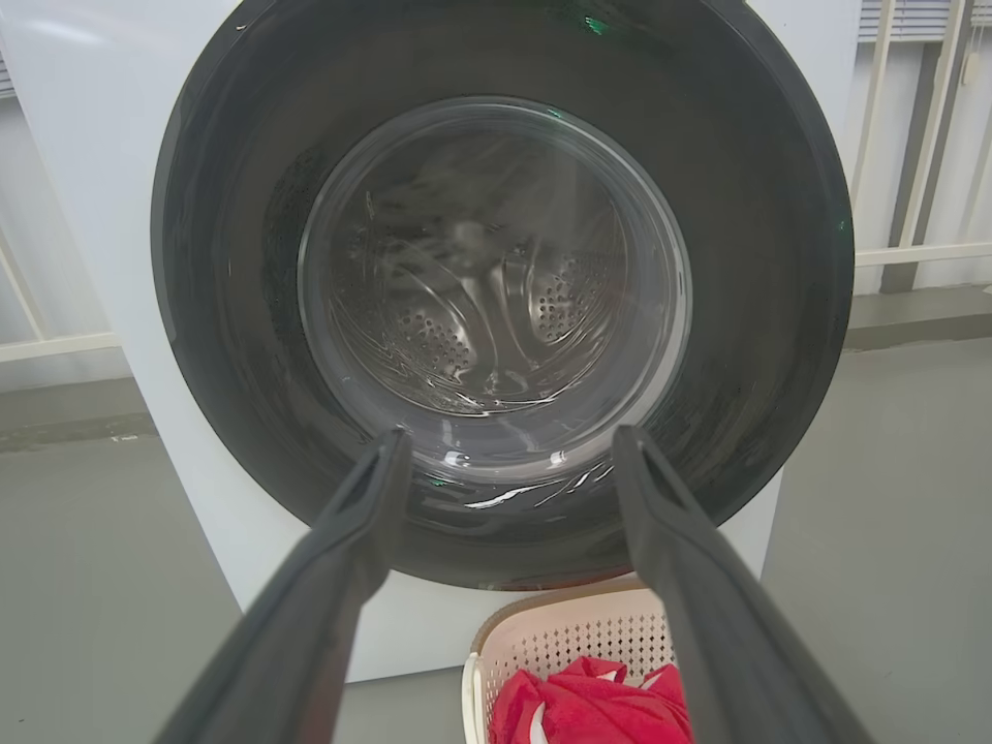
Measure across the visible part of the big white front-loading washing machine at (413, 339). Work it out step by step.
Physical size ≈ 54.6 cm
Edges: (122, 339), (840, 339)
Size in the image = 840 − 122 = 718 px
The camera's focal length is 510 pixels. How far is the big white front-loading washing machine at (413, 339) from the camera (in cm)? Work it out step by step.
Distance from the camera = focal length × physical size / size in the image = 510 × 54.6 / 718 = 38.8 cm
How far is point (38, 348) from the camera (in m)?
1.193
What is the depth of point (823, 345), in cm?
36.8
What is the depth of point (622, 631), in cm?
54.7
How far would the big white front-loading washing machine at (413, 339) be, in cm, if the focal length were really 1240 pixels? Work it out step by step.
Distance from the camera = focal length × physical size / size in the image = 1240 × 54.6 / 718 = 94.3 cm
